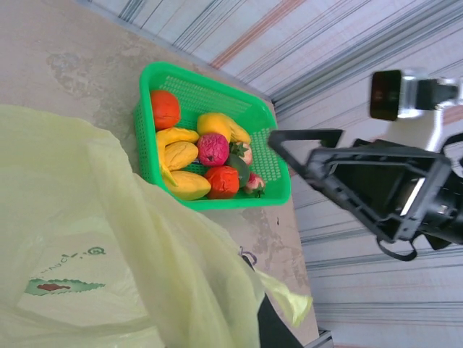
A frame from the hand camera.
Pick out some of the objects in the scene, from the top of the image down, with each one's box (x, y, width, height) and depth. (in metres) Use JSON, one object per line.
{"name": "green plastic basket", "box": [134, 62, 157, 149], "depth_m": 0.579}
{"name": "red tomato", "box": [150, 90, 30, 40], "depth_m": 0.503}
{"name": "yellow mango", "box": [197, 112, 35, 31], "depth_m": 0.609}
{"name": "yellow mango", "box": [226, 117, 25, 27], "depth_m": 0.666}
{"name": "yellow mango", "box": [156, 128, 43, 58], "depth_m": 0.506}
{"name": "pink round fruit", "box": [197, 133, 32, 34], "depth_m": 0.568}
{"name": "yellow mango", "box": [165, 141, 33, 30], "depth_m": 0.515}
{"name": "green avocado", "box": [225, 154, 25, 34], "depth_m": 0.616}
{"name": "red tomato", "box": [204, 166, 35, 33], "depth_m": 0.558}
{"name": "yellow mango", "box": [164, 171, 47, 30], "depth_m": 0.499}
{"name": "pink round fruit", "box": [244, 172, 22, 26], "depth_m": 0.652}

